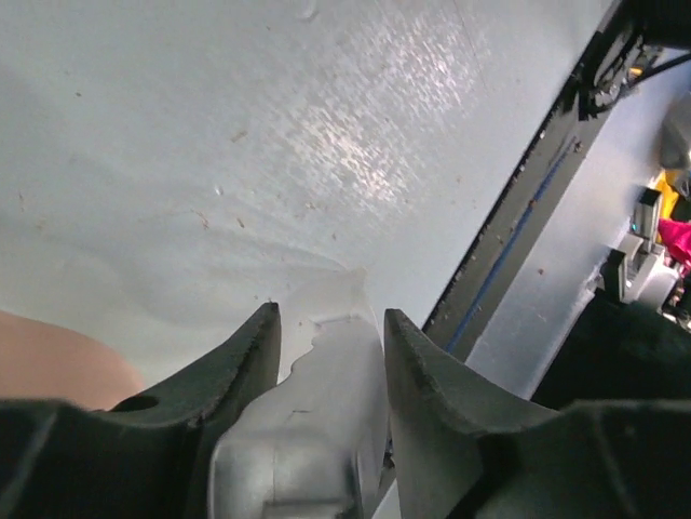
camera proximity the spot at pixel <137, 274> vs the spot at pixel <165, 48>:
spot at pixel <165, 48>
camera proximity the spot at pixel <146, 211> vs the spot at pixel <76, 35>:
spot at pixel <76, 35>
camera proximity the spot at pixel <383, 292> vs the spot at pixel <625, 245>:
spot at pixel <383, 292>
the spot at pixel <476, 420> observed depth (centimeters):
6.3
